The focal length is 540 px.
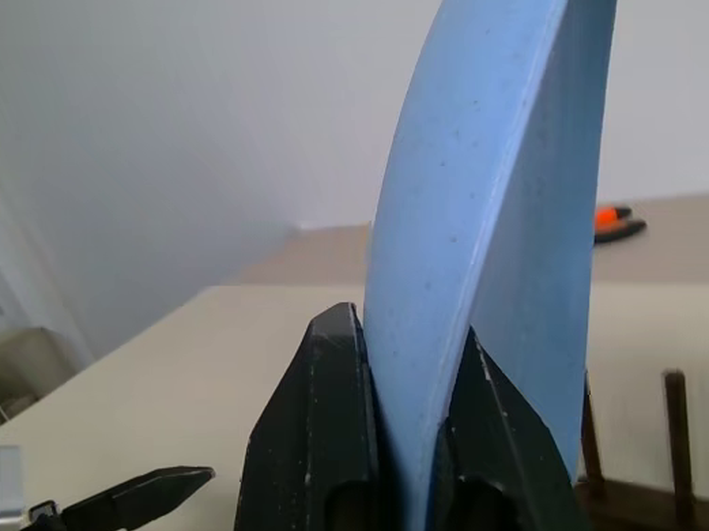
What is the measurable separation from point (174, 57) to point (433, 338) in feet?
2.982

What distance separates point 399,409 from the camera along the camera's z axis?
63 mm

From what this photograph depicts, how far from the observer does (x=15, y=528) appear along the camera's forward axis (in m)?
0.184

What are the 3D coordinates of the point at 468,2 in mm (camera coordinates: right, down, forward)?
(15, -35, 72)

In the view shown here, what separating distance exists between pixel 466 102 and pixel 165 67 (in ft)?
3.005

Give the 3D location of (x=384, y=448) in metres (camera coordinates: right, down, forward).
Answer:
(0.004, 0.022, 0.065)

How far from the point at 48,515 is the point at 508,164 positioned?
0.286 m

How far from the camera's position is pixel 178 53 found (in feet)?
2.764

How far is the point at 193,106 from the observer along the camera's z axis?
0.877 m

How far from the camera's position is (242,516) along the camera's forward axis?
55 mm

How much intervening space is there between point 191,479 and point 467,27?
0.971 feet

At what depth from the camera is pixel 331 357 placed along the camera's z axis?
0.068 m

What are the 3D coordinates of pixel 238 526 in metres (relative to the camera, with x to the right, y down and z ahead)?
(-0.012, 0.027, 0.054)

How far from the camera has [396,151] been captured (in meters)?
0.073

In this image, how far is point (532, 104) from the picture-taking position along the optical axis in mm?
62

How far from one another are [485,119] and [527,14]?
0.046 feet

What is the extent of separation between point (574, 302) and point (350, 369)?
0.155 m

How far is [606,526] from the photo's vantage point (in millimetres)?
246
